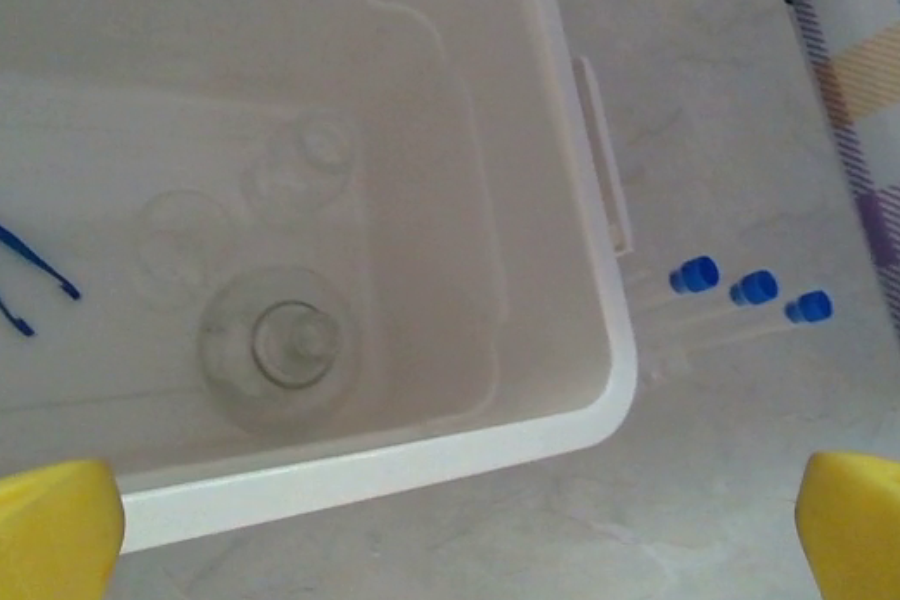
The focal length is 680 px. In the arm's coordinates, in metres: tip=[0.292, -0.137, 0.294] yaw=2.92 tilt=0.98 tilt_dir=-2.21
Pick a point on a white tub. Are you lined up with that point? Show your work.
White tub: pixel (572, 146)
Where the gripper would land if lowered vertically: (248, 508)
Error right in the image ≈ 0.117 m
Error up in the image ≈ 0.138 m
Image right, in the arm's axes = (cos(yaw), sin(yaw)) = (cos(2.92), sin(2.92)) = (-0.976, 0.220)
Image up, in the arm's axes = (-sin(yaw), cos(yaw)) = (-0.220, -0.976)
Move = error right × image right + error up × image up = 0.117 × (-0.976, 0.220) + 0.138 × (-0.220, -0.976) = (-0.145, -0.109) m
New position = tip + move = (0.292, -0.137) + (-0.145, -0.109) = (0.147, -0.246) m
Length of the move = √((-0.145)² + (-0.109)²) = 0.181 m
Lined up (within 0.02 m)? 0.181 ≥ 0.02, so no
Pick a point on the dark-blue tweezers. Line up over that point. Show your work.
Dark-blue tweezers: pixel (18, 244)
Where the gripper would land if lowered vertically: (248, 508)
Error right in the image ≈ -0.074 m
Error up in the image ≈ 0.116 m
Image right, in the arm's axes = (cos(yaw), sin(yaw)) = (cos(2.92), sin(2.92)) = (-0.976, 0.220)
Image up, in the arm's axes = (-sin(yaw), cos(yaw)) = (-0.220, -0.976)
Move = error right × image right + error up × image up = -0.074 × (-0.976, 0.220) + 0.116 × (-0.220, -0.976) = (0.047, -0.129) m
New position = tip + move = (0.292, -0.137) + (0.047, -0.129) = (0.339, -0.266) m
Length of the move = √(0.047² + (-0.129)²) = 0.137 m
Already lined up (within 0.02 m)? 0.137 ≥ 0.02, so no
